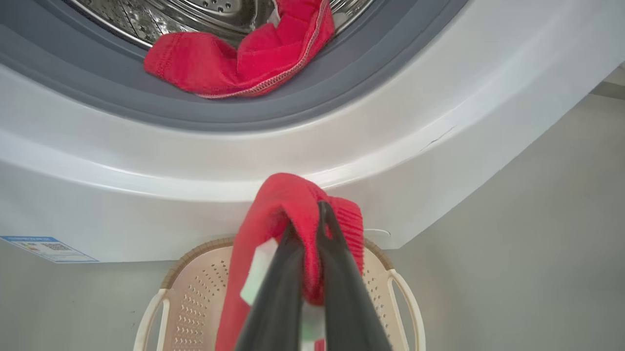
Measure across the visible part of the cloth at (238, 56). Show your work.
Real size ≈ 14.3 cm
Edge pixels: (163, 79), (334, 28)
Apparent size = √((334 - 163)² + (79 - 28)²) = 178 px
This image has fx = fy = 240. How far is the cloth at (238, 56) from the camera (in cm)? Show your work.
Depth = focal length · real size / apparent size = 240 · 14.3 / 178 = 19.3 cm
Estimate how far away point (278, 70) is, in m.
0.18
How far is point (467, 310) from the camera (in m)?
0.44
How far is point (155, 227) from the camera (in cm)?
28.6
